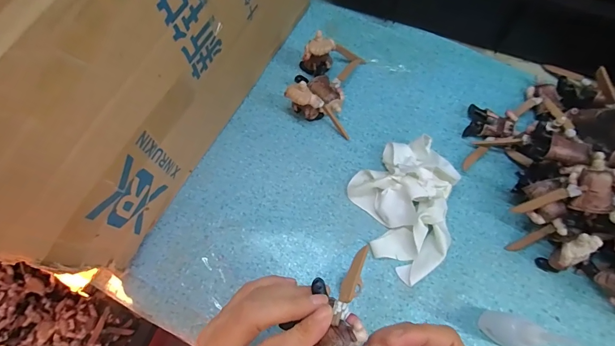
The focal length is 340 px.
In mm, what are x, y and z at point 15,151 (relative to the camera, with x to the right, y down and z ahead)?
(-139, -10, 164)

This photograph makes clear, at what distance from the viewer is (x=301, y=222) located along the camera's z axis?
0.339m

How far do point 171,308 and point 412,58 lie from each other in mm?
367

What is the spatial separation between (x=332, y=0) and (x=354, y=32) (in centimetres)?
5.1

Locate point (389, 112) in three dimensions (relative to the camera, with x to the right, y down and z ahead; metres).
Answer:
(0.091, -0.067, 0.381)

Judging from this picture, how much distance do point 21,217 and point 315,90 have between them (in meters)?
0.271

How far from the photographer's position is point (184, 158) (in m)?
0.326

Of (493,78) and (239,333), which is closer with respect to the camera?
(239,333)

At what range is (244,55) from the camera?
0.337 m

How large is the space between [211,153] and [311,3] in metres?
0.228

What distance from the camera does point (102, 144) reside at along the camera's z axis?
214 millimetres

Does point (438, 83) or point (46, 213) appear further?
point (438, 83)

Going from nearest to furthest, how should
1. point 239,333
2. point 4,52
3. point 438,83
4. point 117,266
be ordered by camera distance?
point 4,52
point 239,333
point 117,266
point 438,83

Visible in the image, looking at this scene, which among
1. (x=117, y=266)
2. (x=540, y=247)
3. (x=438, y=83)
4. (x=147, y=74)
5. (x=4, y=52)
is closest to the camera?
(x=4, y=52)

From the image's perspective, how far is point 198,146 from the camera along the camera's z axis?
0.342 metres

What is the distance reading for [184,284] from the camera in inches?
12.59

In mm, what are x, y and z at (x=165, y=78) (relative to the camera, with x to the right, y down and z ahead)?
(-99, -66, 241)

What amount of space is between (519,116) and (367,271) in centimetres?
23.3

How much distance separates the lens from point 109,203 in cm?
24.6

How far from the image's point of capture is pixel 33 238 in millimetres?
193

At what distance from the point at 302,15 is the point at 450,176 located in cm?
26.2

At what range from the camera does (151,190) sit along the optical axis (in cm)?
29.9

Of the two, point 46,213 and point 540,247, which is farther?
point 540,247
